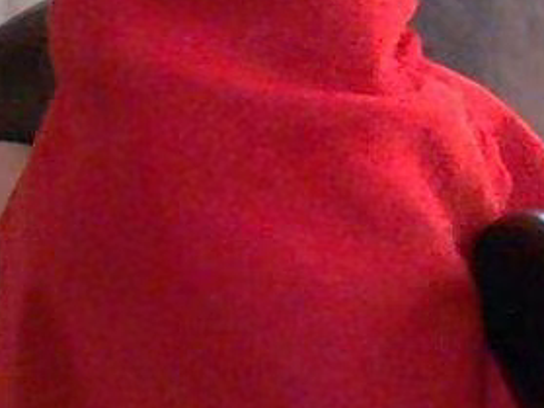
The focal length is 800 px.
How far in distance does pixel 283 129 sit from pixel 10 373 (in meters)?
0.046

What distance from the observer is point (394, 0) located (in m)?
0.111

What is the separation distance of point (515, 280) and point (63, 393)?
0.055 metres

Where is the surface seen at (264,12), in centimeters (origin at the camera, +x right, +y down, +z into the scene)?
(-0.1, -2.5, 10.3)

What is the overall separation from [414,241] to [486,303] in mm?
11

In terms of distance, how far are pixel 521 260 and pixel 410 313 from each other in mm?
13

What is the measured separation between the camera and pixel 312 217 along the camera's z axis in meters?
0.095

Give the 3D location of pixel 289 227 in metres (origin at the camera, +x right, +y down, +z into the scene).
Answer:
(0.002, 0.003, 0.094)

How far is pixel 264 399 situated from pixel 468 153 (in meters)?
0.042

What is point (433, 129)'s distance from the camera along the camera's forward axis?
10.3 cm

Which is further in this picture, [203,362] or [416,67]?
[416,67]

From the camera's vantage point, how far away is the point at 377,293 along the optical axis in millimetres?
93

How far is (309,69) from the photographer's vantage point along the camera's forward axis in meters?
0.102

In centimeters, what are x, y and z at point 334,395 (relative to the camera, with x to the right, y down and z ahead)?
(0.7, 2.1, 8.8)

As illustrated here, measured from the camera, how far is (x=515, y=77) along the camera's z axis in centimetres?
34.5

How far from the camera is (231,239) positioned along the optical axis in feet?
0.306

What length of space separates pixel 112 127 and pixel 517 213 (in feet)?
0.166

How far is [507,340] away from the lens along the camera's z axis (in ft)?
0.303

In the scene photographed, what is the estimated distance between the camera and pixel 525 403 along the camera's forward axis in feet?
0.295
